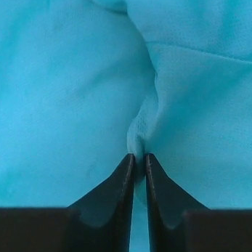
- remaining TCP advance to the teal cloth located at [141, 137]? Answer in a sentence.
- Depth-wise, along the approach, the teal cloth located at [141, 137] lies in front of the fingers by 1.9 centimeters.
